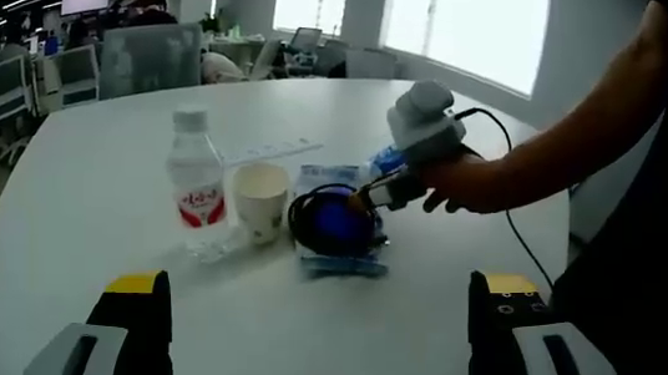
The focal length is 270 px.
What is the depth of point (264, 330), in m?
0.208
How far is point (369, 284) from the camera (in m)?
0.275
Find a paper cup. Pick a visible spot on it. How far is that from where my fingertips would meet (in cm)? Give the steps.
Where the fingertips would meet: pixel (330, 251), depth: about 12.4 cm
Paper cup: pixel (261, 182), depth: about 31.4 cm
Ahead = object depth - fingertip depth = 31.4 - 12.4 = 19.0 cm
Right of the fingertips: about -8.8 cm
Down from the fingertips: about -1.1 cm
Distance = sqrt(ahead^2 + right^2 + down^2) = sqrt(19.0^2 + (-8.8)^2 + (-1.1)^2) = 21.0 cm
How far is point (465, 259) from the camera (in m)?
0.313
